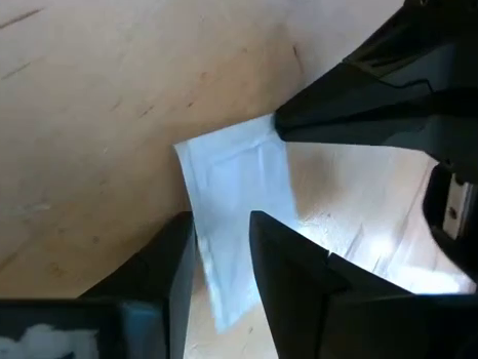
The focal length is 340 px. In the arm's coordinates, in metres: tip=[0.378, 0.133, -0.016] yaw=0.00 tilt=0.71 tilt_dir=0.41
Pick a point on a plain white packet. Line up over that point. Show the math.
Plain white packet: pixel (235, 195)
Where the gripper would land: (222, 228)
Error right in the image ≈ 0.006 m
Error up in the image ≈ 0.011 m
Image right, in the arm's axes = (cos(yaw), sin(yaw)) = (cos(0.00), sin(0.00)) = (1.000, 0.000)
Image up, in the arm's axes = (-sin(yaw), cos(yaw)) = (0.000, 1.000)
Move = error right × image right + error up × image up = 0.006 × (1.000, 0.000) + 0.011 × (0.000, 1.000) = (0.006, 0.011) m
New position = tip + move = (0.378, 0.133) + (0.006, 0.011) = (0.384, 0.144) m
Distance to move = √(0.006² + 0.011²) = 0.013 m
Lined up already (within 0.02 m)? 0.013 < 0.02, so yes
